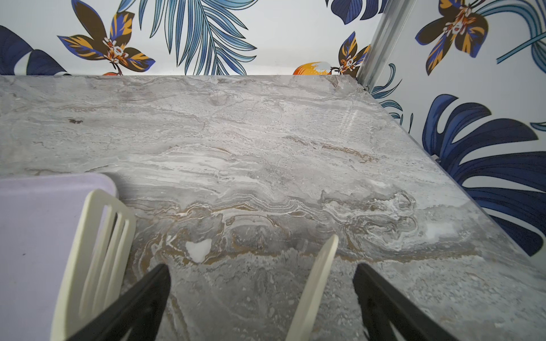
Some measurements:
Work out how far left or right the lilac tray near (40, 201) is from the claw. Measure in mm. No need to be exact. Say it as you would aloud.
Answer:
two hundred eight millimetres left
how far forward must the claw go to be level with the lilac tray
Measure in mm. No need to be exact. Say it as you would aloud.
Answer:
seventy-seven millimetres
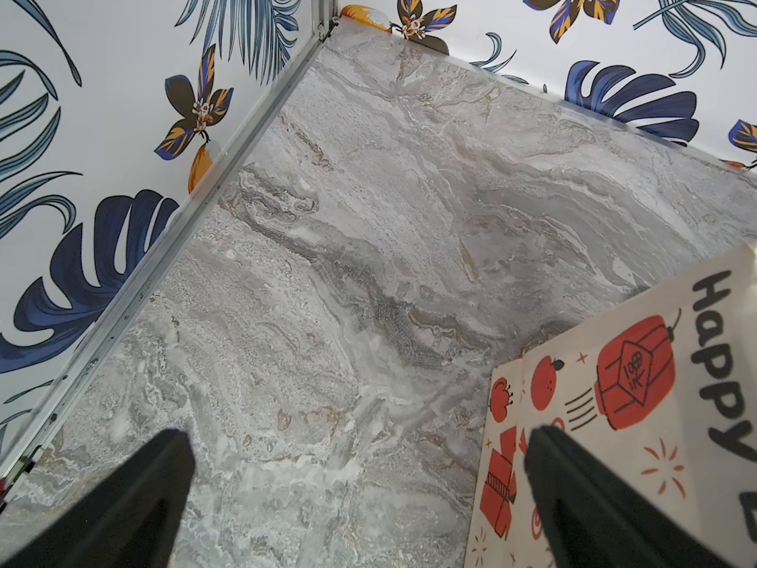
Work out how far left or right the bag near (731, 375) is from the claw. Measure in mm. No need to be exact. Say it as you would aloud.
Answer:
one hundred thirty-eight millimetres right
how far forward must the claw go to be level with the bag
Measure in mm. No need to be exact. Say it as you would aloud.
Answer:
thirty-nine millimetres
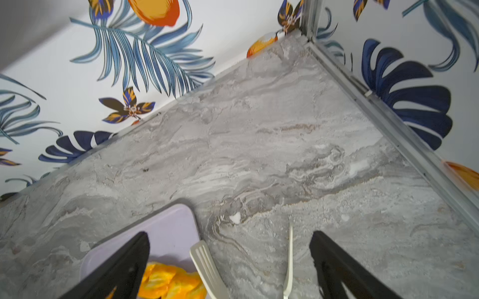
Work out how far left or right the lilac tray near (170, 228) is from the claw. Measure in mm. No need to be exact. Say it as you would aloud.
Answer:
one hundred twenty-eight millimetres left
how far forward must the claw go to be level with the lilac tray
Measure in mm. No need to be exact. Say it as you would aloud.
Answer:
one hundred sixty-four millimetres
